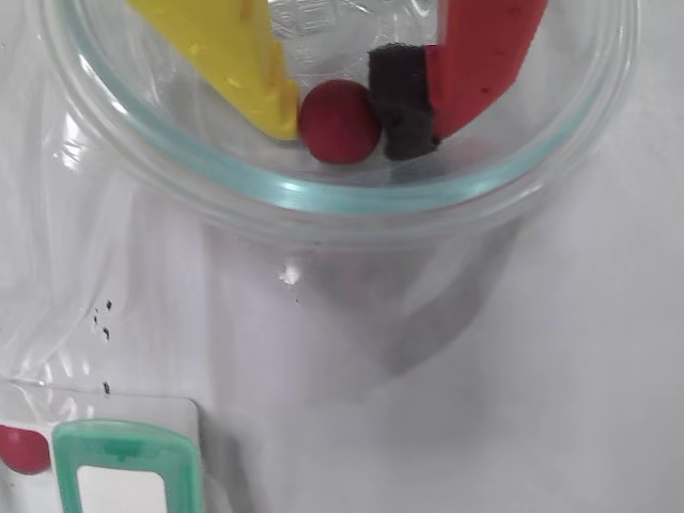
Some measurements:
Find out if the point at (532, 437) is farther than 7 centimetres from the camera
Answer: yes
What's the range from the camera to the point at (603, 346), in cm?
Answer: 10 centimetres
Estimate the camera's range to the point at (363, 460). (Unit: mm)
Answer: 111 millimetres
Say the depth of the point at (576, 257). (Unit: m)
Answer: 0.11 metres
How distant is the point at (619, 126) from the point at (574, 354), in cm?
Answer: 10 centimetres
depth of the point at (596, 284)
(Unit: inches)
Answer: 4 inches
